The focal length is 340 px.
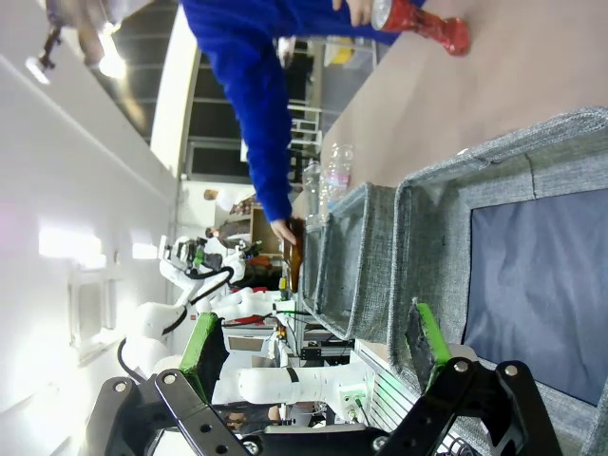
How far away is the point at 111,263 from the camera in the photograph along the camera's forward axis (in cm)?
321.6

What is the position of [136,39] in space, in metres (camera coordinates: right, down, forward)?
(-3.000, -3.484, 4.983)

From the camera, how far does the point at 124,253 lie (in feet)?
11.866

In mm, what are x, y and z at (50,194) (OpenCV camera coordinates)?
(-1882, -304, 2080)

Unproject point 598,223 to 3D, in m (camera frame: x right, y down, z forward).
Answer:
(0.212, -0.008, 0.186)

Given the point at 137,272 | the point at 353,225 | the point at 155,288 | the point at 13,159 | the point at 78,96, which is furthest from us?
the point at 155,288

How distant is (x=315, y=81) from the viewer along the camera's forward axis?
5.364 metres

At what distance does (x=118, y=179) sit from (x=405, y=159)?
11.799 ft

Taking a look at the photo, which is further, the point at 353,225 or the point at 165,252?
the point at 165,252

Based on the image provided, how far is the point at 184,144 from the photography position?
5.826m

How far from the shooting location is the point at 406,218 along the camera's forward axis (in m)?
0.380

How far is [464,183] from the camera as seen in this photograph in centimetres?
35.3

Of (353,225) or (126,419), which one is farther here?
(353,225)

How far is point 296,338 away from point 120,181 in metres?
2.636

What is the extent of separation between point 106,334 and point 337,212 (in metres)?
3.240

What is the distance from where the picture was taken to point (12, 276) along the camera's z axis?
160.7 centimetres

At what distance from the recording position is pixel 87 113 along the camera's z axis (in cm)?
248.6

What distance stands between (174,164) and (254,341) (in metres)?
3.818

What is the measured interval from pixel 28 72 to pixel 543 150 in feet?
8.388

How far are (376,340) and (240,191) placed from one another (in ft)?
18.357

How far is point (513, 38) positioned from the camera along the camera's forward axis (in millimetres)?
270

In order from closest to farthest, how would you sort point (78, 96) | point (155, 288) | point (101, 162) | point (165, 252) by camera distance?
1. point (165, 252)
2. point (78, 96)
3. point (101, 162)
4. point (155, 288)

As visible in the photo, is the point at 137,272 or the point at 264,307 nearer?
the point at 264,307
